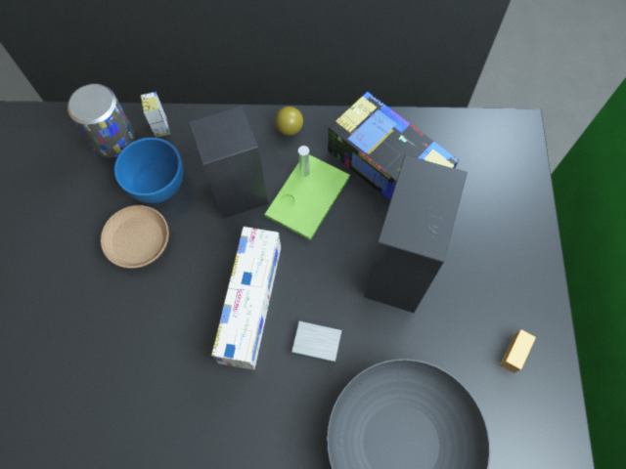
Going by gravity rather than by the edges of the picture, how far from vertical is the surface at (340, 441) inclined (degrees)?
44°

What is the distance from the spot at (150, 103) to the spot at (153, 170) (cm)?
11.0 centimeters

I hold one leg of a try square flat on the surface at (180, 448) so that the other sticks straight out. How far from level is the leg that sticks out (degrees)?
90°

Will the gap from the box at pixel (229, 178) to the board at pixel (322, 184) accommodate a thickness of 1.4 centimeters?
Nope

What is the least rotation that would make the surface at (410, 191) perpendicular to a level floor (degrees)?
90°

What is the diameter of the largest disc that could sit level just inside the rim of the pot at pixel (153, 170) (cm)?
9.6 centimeters

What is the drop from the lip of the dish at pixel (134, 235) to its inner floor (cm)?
1.5 centimeters

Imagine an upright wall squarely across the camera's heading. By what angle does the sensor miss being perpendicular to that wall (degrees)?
22°

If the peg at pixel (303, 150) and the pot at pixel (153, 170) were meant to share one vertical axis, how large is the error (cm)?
24.5 centimeters

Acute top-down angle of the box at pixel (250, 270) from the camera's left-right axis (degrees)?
80°

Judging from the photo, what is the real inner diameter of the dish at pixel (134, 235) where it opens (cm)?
10.0 centimeters

